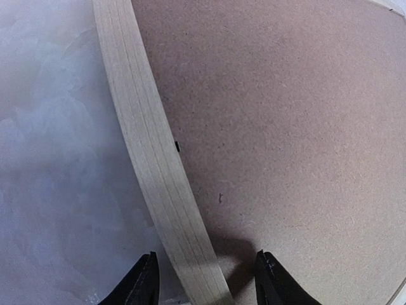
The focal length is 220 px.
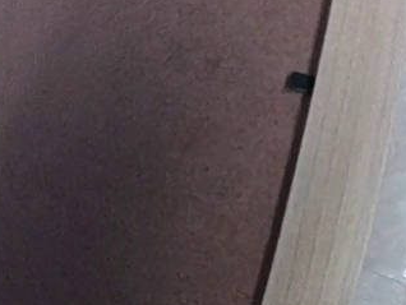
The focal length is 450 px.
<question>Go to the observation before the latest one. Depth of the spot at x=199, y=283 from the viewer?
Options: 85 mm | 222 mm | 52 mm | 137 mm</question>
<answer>85 mm</answer>
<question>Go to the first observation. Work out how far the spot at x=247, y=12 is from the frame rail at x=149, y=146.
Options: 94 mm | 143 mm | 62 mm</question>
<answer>94 mm</answer>
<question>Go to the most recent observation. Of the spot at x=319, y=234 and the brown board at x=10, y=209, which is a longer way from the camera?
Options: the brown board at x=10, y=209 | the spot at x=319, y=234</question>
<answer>the brown board at x=10, y=209</answer>
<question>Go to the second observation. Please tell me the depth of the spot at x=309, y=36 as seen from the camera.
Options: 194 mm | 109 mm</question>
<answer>109 mm</answer>
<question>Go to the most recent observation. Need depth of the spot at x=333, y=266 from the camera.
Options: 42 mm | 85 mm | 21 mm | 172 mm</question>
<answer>85 mm</answer>
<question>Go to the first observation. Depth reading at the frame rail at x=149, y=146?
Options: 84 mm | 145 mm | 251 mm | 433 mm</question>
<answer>84 mm</answer>
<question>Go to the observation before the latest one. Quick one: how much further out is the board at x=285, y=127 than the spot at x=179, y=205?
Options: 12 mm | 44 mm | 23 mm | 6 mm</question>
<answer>23 mm</answer>
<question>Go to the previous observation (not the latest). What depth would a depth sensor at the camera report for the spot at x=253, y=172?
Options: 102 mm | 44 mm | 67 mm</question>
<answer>102 mm</answer>
